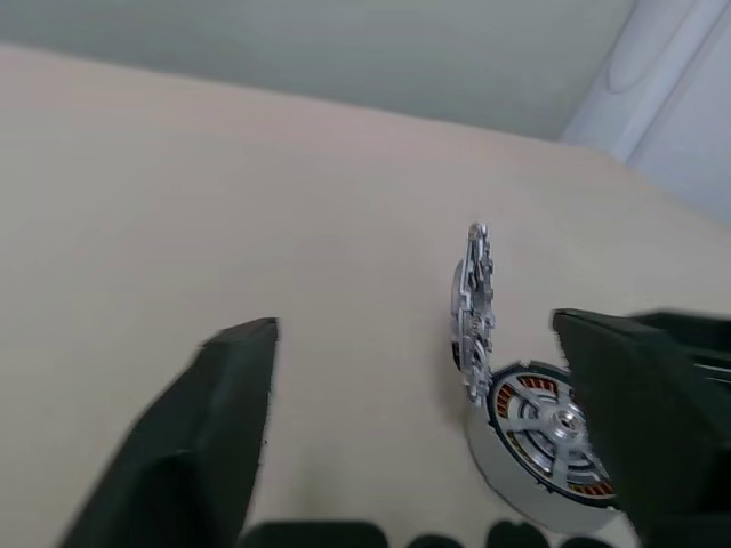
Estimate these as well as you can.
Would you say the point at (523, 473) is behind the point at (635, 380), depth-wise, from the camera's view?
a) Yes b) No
a
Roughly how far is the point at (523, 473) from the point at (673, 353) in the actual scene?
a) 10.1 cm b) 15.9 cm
b
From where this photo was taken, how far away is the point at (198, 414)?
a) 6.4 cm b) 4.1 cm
a
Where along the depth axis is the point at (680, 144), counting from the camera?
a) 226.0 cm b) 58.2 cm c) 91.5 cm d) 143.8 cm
c
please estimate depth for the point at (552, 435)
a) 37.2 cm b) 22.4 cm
b
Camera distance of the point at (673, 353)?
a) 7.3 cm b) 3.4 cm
a
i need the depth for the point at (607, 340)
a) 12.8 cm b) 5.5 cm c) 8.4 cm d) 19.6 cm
c
